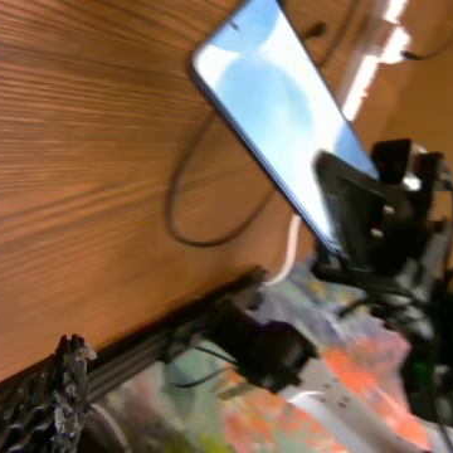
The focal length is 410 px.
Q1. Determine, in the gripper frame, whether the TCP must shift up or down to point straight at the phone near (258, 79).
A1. up

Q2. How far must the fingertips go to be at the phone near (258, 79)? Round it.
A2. approx. 17cm

